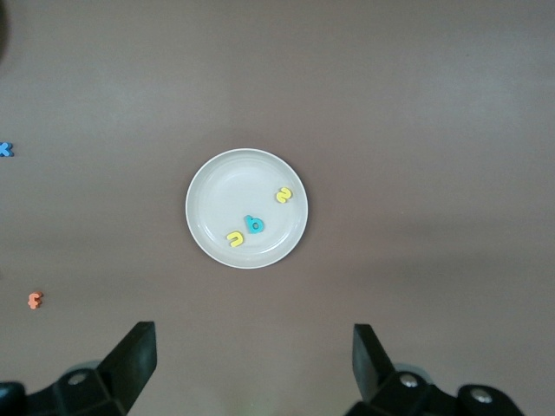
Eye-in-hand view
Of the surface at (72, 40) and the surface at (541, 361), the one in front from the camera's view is the surface at (72, 40).
